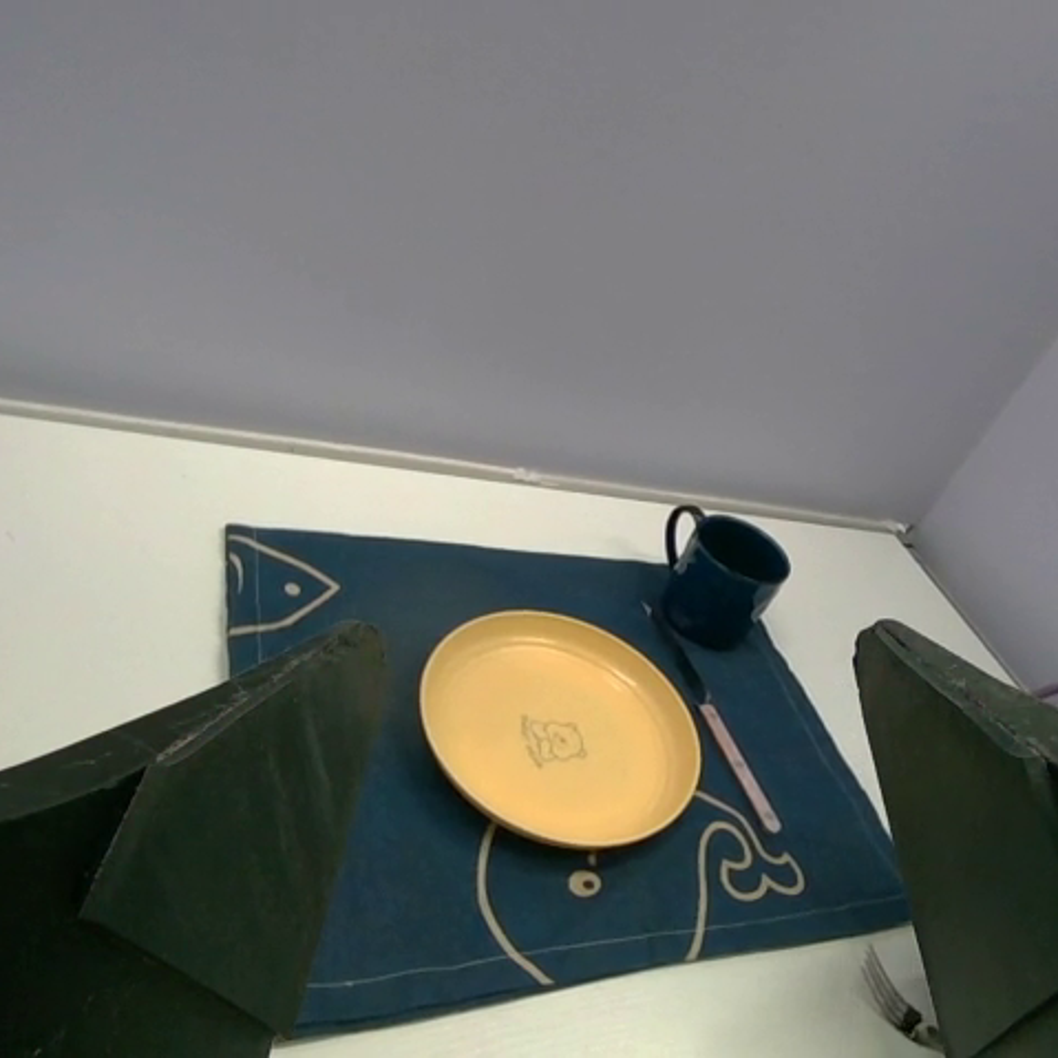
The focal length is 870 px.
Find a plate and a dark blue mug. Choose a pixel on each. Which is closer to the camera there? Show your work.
Plate: at (551, 721), depth ≈ 60.2 cm
Dark blue mug: at (727, 573), depth ≈ 70.3 cm
Compare the depths: 60.2 < 70.3
Closer: plate
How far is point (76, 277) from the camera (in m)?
0.617
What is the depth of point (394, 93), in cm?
60.7
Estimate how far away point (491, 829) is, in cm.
51.8
